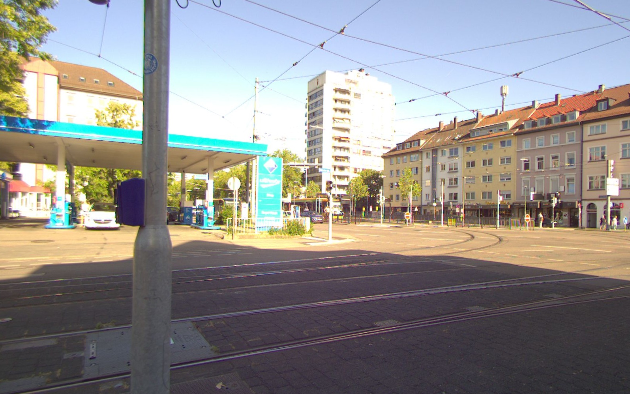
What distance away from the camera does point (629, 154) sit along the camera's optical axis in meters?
49.1

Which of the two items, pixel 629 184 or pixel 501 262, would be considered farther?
pixel 629 184

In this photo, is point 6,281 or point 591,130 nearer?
point 6,281

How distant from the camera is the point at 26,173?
159 feet

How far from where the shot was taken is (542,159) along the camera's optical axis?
58.8 metres

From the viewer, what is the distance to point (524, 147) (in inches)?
2420

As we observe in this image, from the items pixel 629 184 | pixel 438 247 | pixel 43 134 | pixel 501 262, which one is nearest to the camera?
pixel 501 262

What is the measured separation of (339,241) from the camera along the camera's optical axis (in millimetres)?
17450

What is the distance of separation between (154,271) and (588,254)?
13.0 m

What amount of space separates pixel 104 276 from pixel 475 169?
70.4 meters

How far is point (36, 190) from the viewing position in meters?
48.9

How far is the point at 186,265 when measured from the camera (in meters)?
8.96

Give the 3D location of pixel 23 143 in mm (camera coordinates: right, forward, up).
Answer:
(-16988, 23039, 2998)

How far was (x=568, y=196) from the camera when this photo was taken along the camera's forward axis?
182 feet

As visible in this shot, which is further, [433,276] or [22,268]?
[22,268]

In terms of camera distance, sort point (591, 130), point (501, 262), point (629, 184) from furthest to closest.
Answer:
point (591, 130) → point (629, 184) → point (501, 262)

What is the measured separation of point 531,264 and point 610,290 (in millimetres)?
3086

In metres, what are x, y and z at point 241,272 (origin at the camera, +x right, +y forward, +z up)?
(-1.56, 8.21, -1.54)

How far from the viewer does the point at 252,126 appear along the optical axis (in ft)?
107

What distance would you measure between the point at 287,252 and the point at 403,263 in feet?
14.0

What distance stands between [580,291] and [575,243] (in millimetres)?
11737

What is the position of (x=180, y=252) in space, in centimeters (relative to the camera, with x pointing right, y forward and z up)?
(-442, 1279, -174)

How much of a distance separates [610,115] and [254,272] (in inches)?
2378
